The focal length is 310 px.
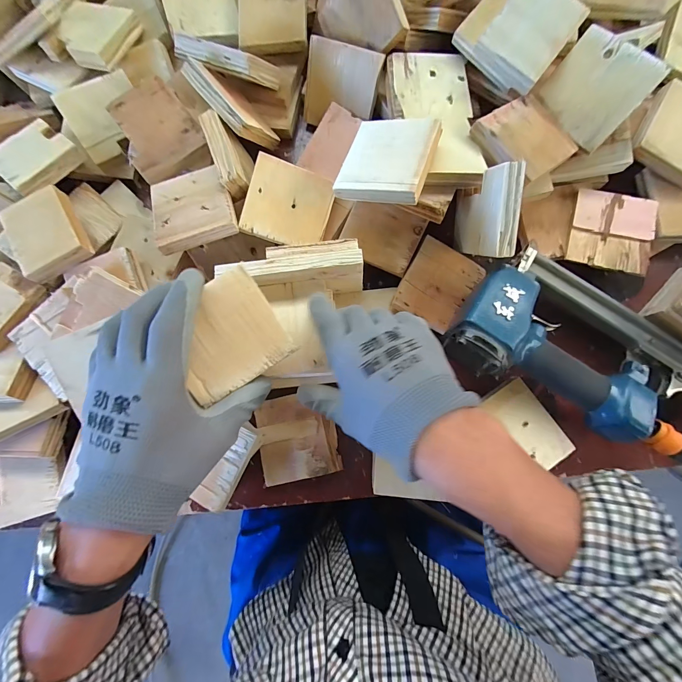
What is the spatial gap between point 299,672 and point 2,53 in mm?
724

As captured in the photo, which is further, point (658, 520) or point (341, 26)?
point (341, 26)

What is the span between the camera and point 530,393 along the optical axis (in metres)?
0.336

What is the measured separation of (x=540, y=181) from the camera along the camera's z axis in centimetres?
35.5

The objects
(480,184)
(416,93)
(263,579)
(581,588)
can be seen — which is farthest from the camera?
(263,579)

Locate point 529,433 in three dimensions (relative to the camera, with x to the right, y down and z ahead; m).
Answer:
(0.198, 0.097, 0.329)

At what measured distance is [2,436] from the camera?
0.328m

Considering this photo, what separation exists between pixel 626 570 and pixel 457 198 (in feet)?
1.150

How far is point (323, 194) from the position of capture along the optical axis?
0.351 meters

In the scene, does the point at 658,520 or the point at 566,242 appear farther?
the point at 566,242

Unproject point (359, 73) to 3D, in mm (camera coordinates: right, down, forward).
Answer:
(22, -313, 367)

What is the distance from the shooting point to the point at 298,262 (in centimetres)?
29.8

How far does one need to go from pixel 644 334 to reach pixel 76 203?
2.200 ft

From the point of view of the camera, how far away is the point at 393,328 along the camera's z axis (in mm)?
245

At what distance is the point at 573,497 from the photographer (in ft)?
0.656

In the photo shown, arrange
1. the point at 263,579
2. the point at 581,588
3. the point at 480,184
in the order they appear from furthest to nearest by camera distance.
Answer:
1. the point at 263,579
2. the point at 480,184
3. the point at 581,588

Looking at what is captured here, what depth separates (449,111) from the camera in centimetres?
34.9

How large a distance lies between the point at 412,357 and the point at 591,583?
0.528ft

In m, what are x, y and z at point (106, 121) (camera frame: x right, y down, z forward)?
(-0.290, -0.271, 0.388)

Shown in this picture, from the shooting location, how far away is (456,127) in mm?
340

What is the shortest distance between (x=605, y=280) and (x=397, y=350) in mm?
316

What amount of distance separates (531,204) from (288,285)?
0.982 feet

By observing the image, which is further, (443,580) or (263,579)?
(263,579)
